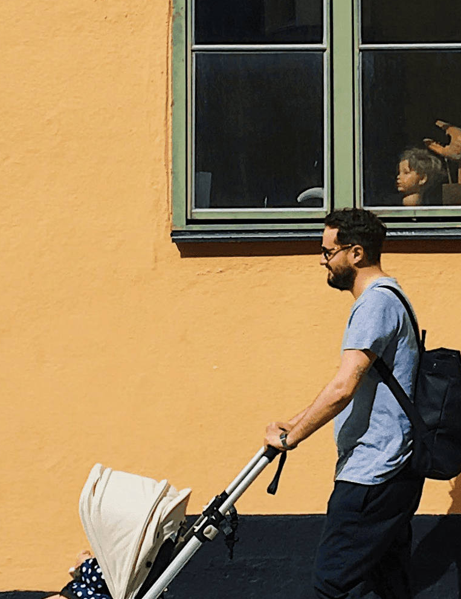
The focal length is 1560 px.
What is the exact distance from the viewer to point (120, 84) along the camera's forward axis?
706 cm

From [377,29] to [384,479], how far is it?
7.43 ft

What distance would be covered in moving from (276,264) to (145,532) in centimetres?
161

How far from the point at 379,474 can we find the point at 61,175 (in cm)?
209

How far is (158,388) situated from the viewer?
699 cm

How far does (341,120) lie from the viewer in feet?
23.3

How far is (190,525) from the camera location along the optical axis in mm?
6085

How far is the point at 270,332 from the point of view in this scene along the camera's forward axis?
6.99 m

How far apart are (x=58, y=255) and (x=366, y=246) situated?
1.58 metres

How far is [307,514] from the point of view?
6946mm

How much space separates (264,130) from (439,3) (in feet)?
3.25

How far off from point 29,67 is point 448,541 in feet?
9.34

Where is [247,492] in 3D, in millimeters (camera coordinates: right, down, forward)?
(76, 873, 7019)

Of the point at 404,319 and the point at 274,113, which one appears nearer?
the point at 404,319

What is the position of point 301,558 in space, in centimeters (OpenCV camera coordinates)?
(32, 116, 692)

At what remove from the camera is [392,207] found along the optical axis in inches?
279

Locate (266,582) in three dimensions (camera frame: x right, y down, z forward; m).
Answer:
(0.16, 1.26, 6.92)

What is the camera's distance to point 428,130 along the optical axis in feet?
23.4

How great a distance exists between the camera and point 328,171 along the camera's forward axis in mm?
7087
